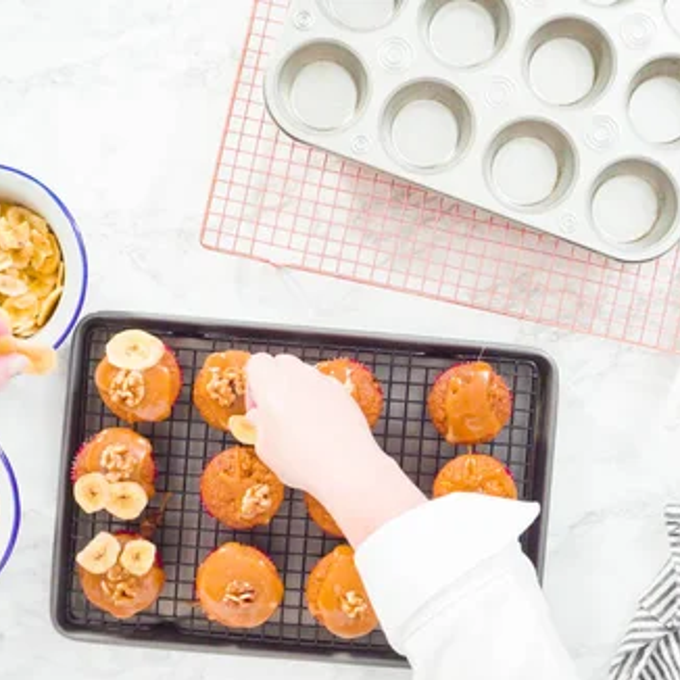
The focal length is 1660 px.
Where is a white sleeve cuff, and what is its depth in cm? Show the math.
Pixel: (434, 551)
Edge pixels: (370, 595), (535, 503)
Size in the image = sqrt((535 - 370)**2 + (595 - 503)**2) = 189 px
Physical size ~ 11.4 cm
Depth = focal length * physical size / size in the image = 1660 * 11.4 / 189 = 100.1 cm
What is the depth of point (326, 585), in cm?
117.0
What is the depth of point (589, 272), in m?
1.272
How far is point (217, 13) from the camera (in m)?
1.282
